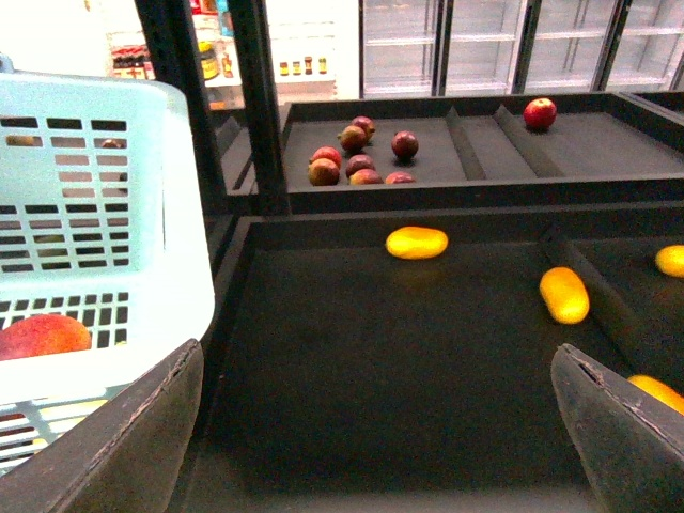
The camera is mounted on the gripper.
- If I'm looking through this camera, how far away is the tray located at (363, 342)?
- ~667 mm
- Report the depth value at the mango located at (43, 335).
- ~314 mm
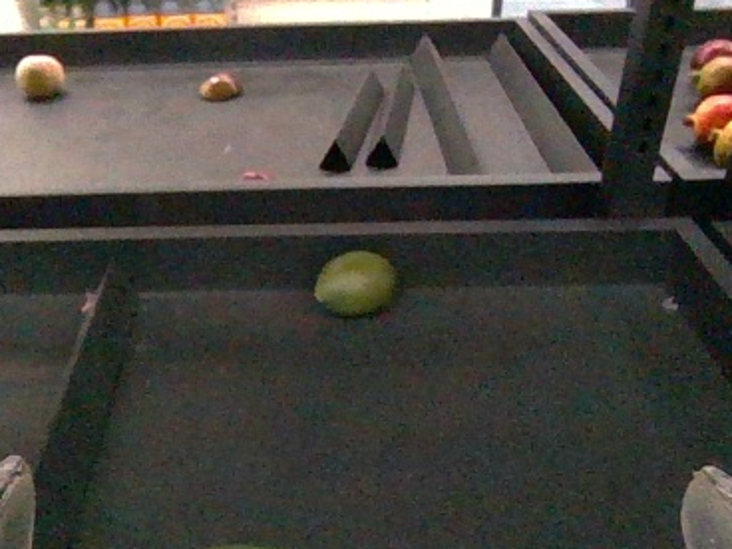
- If I'm looking through this camera, how far away is point (98, 305)?
- ~754 mm
- Report the depth value at point (221, 474).
- ~640 mm
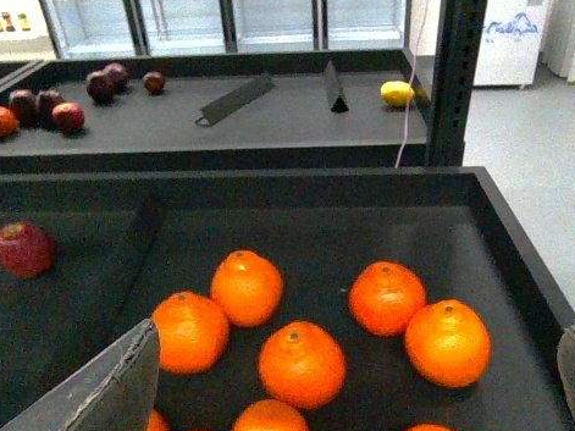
- If I'm looking through this camera, how far away is point (464, 20)?
- ~761 mm
- Report the depth value at point (221, 316).
- ~601 mm
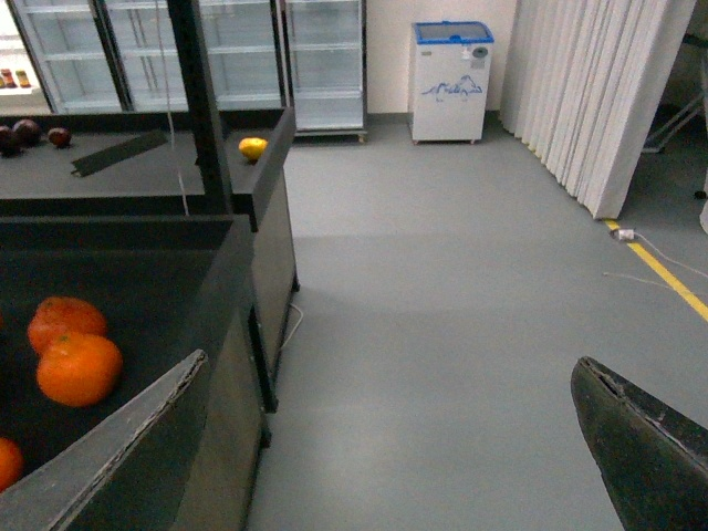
- If I'm looking through this camera, how far away is point (32, 487)?
- ~62 mm
- Report the depth value at point (123, 456).
- ~68 mm
